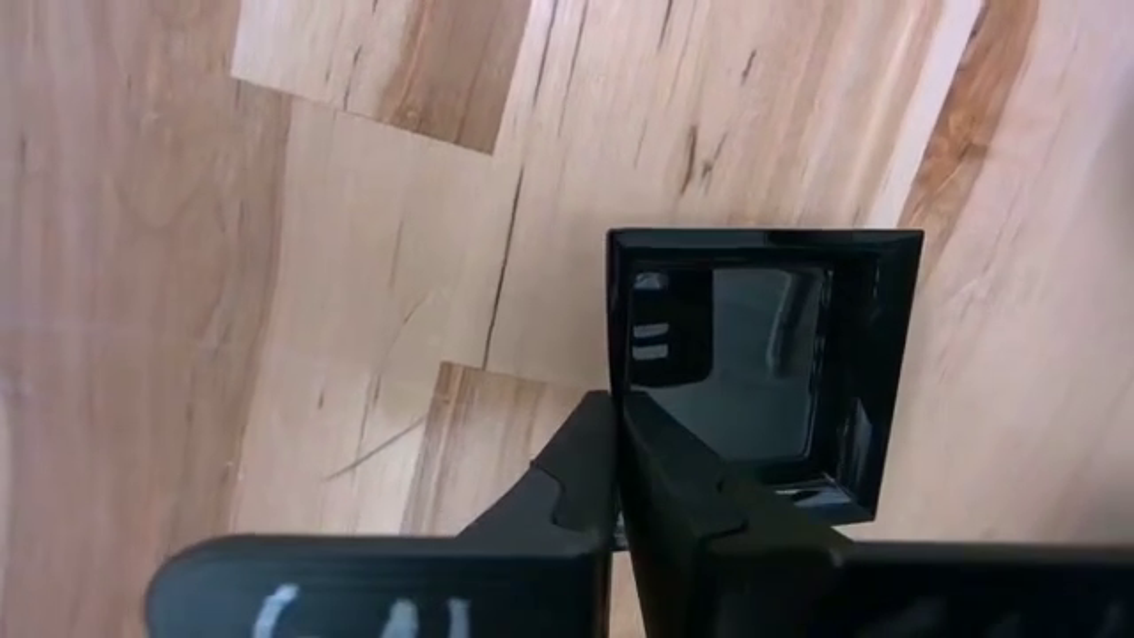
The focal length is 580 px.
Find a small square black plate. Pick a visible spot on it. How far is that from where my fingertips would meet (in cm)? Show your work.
Where the fingertips would meet: at (623, 424), depth ≈ 11.0 cm
Small square black plate: at (757, 316), depth ≈ 11.3 cm
Forward = object depth - fingertip depth = 11.3 - 11.0 = 0.3 cm
Right of the fingertips ≈ 2.7 cm
Down from the fingertips ≈ -2.1 cm
Straight-line distance = sqrt(forward^2 + right^2 + down^2) = sqrt(0.3^2 + 2.7^2 + (-2.1)^2) = 3.4 cm
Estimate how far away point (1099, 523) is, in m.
0.162
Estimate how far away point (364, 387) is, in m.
0.109
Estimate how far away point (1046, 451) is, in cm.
15.1
